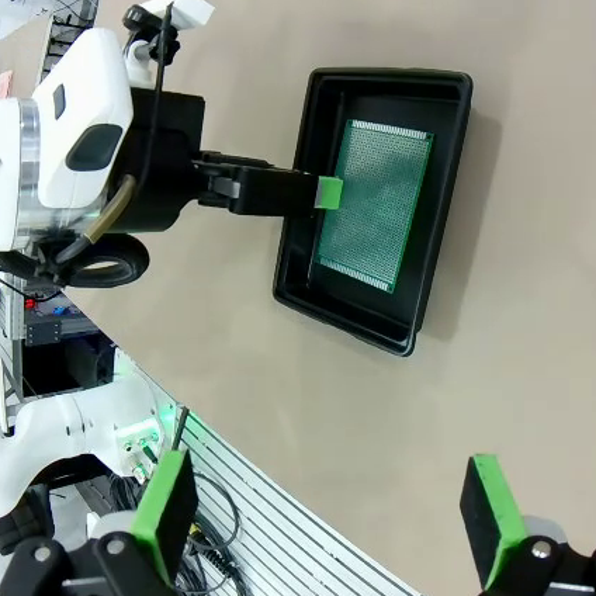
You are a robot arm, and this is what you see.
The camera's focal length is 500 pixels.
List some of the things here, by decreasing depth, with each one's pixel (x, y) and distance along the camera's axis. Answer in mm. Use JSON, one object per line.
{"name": "green perforated circuit board", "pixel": [381, 167], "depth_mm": 365}
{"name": "black plastic tray", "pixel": [437, 103], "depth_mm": 327}

